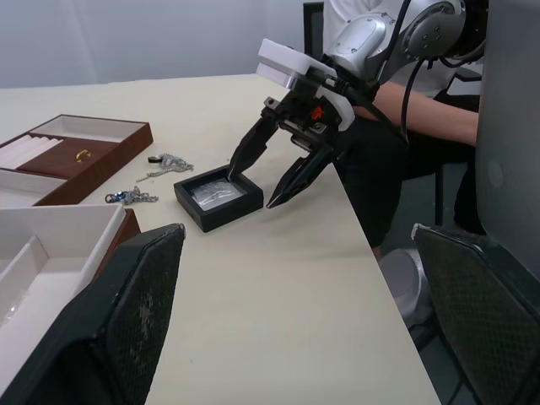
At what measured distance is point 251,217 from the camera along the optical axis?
0.325 meters

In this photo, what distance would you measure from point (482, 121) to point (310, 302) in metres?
0.176

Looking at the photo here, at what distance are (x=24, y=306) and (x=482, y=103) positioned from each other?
360 mm

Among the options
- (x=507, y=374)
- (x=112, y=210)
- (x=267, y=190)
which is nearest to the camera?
(x=507, y=374)

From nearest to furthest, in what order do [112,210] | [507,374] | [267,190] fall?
[507,374]
[112,210]
[267,190]

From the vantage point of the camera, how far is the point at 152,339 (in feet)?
0.239

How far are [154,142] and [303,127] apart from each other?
256 mm

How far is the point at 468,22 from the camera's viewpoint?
28.7 cm

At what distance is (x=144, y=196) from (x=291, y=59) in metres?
0.213

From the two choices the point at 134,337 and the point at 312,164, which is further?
the point at 312,164

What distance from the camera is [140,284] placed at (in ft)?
0.220

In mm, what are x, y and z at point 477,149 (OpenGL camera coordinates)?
(150, 36, -239)

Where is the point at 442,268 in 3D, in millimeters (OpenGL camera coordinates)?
(45, -18, -86)

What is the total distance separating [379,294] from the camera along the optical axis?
0.809 ft

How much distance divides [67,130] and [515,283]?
565 mm

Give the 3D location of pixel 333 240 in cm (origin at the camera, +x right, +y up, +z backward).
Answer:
(5.6, -3.5, -29.5)

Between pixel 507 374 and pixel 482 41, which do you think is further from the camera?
pixel 482 41

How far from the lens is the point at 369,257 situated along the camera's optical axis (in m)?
0.276

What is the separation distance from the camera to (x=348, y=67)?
0.295 meters

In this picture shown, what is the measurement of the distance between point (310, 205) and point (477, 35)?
212 mm

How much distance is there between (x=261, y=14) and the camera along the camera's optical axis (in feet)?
3.051

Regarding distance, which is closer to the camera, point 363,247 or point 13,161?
point 363,247

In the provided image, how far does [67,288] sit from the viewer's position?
0.258 m
